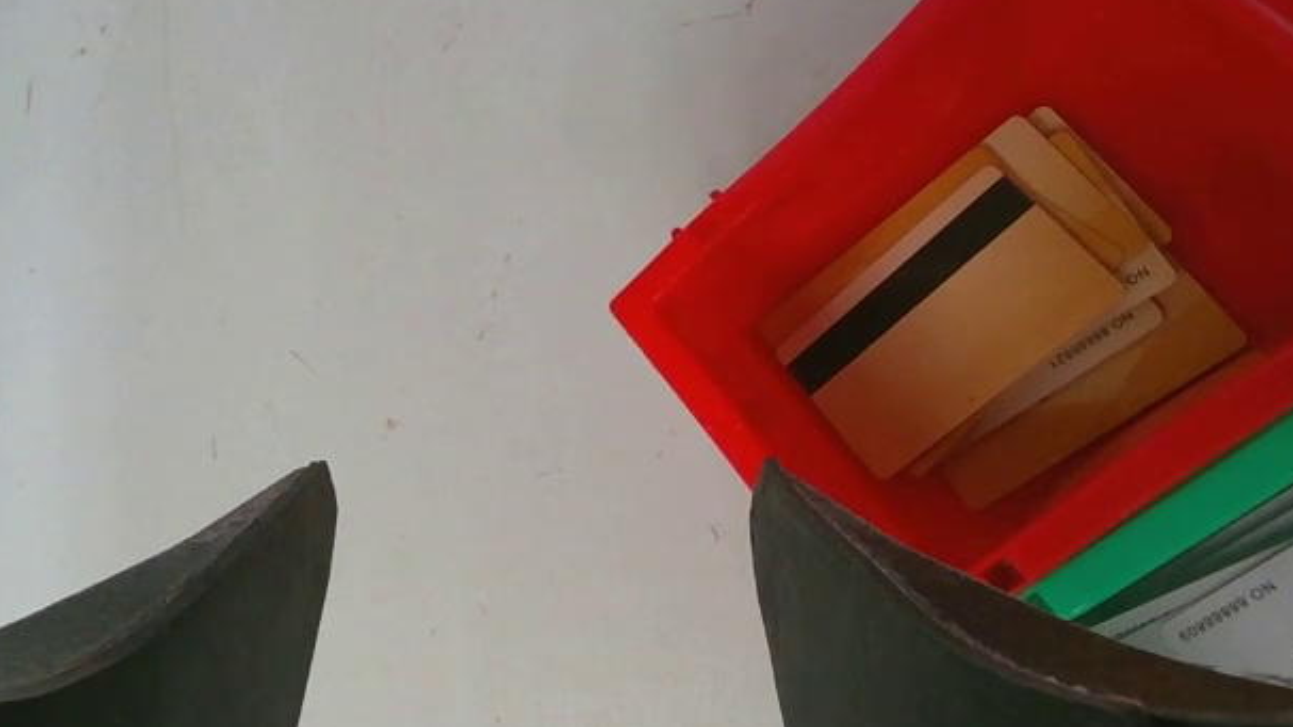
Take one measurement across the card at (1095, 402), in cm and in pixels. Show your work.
Physical size ≈ 8.5 cm
Endpoints: (970, 505), (1216, 304)
Apparent size = √((1216 − 970)² + (505 − 304)²) = 318 px
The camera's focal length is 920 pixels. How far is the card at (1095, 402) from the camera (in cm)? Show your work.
Distance = focal length × physical size / apparent size = 920 × 8.5 / 318 = 24.6 cm
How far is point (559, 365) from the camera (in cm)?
35.0
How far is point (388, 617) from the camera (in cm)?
38.1
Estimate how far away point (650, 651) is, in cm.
32.7
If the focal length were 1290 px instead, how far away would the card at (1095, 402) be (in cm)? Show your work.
Distance = focal length × physical size / apparent size = 1290 × 8.5 / 318 = 34.5 cm
